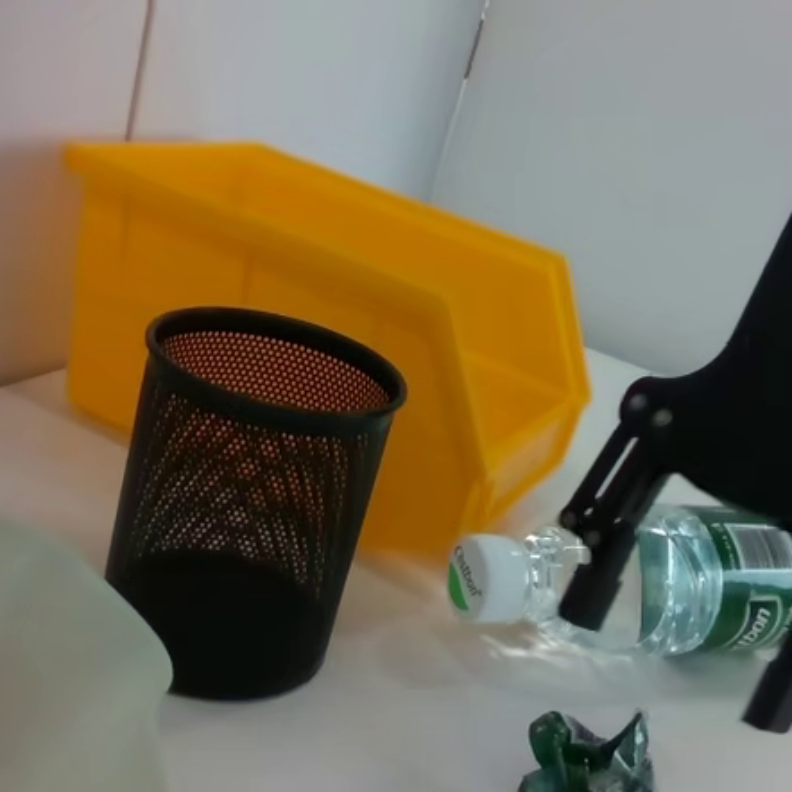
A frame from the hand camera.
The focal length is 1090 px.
Guess how far the cap at (488,577) is from the lens.
38.1 cm
In this image, is the cap at (488,577) narrower than 4 cm? Yes or no?
yes
Tell me the distance between the camera and the yellow bin at (241,224).
42.3 cm
